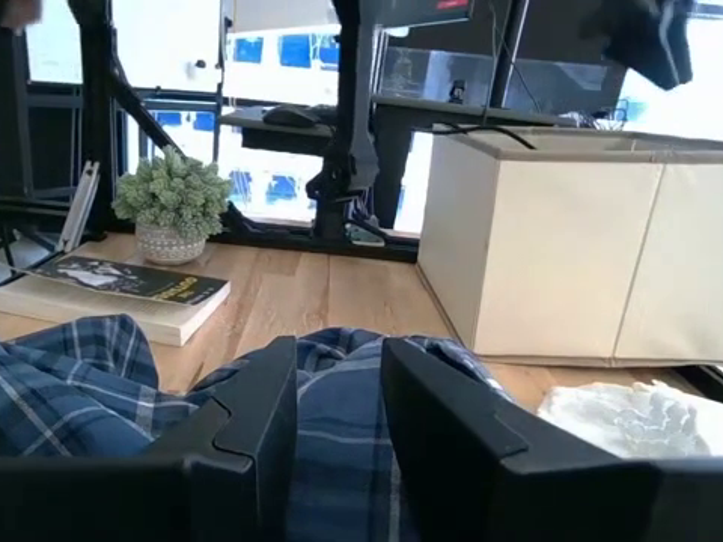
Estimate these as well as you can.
1. Do we move right or left to line up with the fabric bin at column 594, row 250?
a: left b: right
b
2. For the white garment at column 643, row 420, what's the left/right correction for the gripper?
a: 225 millimeters to the left b: 225 millimeters to the right
b
3. What is the forward (approach-axis) distance from the jaw tips to the white garment?
a: 176 millimeters b: 272 millimeters
a
4. Project the fingertip-to-fabric bin vector onto the approach axis: how long is it?
a: 630 millimeters b: 287 millimeters
b
5. Where does the white garment lie vertically with respect to the gripper's line of approach, according to the wrist camera?
a: 153 millimeters up b: 153 millimeters down
b
